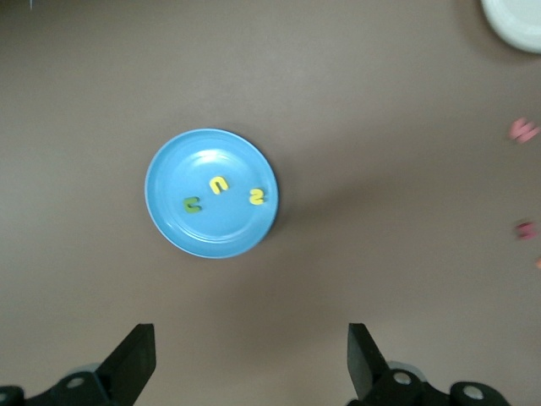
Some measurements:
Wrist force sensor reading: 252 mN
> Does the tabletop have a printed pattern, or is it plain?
It is plain, with only soft shadows and shading across it.
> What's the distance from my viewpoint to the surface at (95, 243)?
about 53.6 cm
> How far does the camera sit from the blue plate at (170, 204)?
about 50.6 cm
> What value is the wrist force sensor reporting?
252 mN
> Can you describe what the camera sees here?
A round blue plate holding two yellow letter-like pieces and one green one sits on a plain greyish-tan surface. Part of a pale round object shows at the top right, with small pink and orange pieces along the right edge. Two black gripper fingers reach in from the bottom.
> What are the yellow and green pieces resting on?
A blue plate
